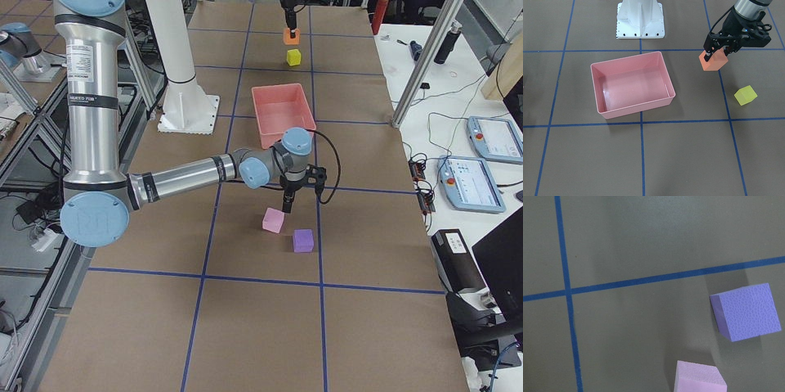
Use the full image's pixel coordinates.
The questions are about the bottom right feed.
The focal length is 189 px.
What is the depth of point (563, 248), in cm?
31.4
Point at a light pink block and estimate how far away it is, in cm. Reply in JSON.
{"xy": [698, 377], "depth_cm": 24.2}
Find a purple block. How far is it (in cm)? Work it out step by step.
Position in the image: (746, 312)
Endpoints: (716, 320), (775, 305)
Size in the image = √((775 - 716)² + (320 - 305)²) = 61 px
Actual size ≈ 7.7 cm
Distance from the camera = focal length · actual size / size in the image = 189 · 7.7 / 61 = 23.9 cm
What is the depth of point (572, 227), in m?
0.312
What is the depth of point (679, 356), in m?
0.297
